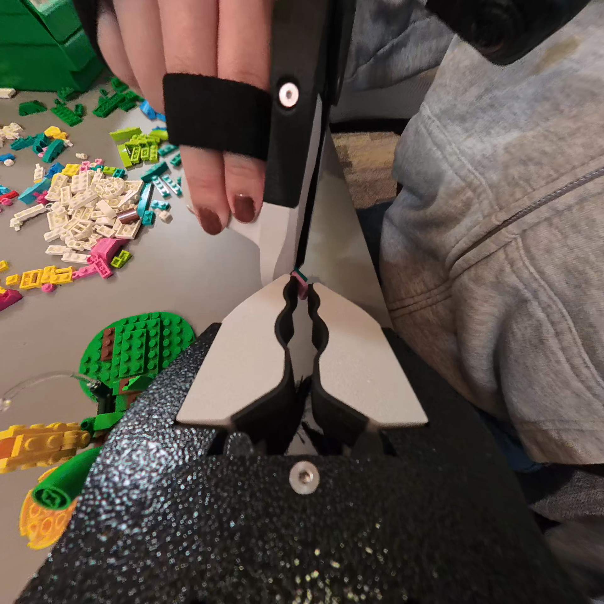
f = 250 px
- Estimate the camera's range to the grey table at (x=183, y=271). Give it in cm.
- Approx. 21.7 cm.
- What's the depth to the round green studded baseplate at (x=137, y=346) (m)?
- Approx. 0.176 m.
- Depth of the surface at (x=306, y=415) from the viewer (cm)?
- Approx. 16.6 cm.
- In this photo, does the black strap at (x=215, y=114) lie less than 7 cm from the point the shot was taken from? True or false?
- False.
